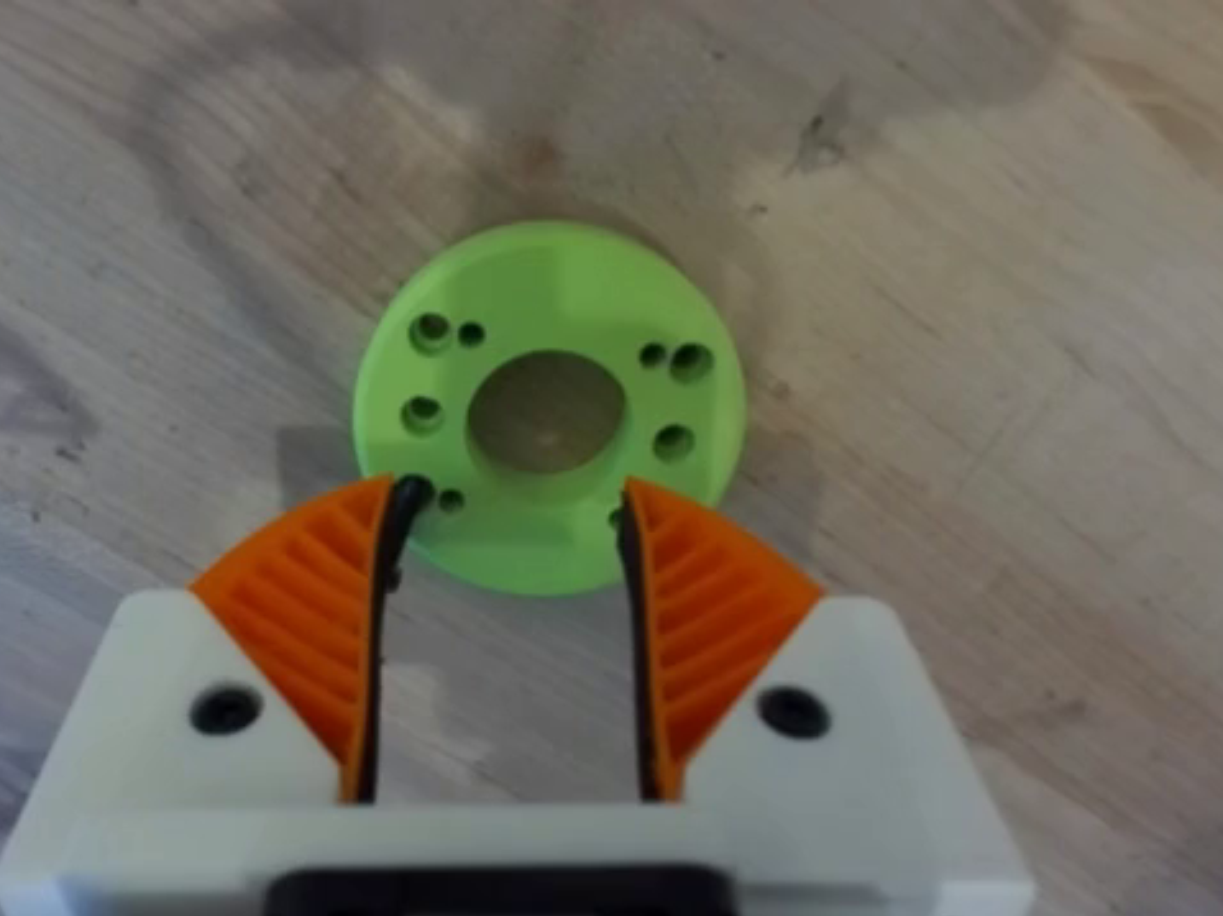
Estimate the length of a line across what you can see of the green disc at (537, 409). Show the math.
True size: about 7.2 cm
Edge pixels: (439, 488), (691, 287)
Size in the image = sqrt((691 - 439)^2 + (488 - 287)^2) = 322 px
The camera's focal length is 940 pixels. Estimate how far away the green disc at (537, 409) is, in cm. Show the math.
Distance = focal length * true size / size in the image = 940 * 7.2 / 322 = 21.0 cm
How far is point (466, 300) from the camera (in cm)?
20.0
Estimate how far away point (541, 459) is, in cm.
22.8
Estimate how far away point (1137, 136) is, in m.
0.20
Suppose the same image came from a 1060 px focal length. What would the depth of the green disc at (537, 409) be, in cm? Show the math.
Distance = focal length * true size / size in the image = 1060 * 7.2 / 322 = 23.7 cm
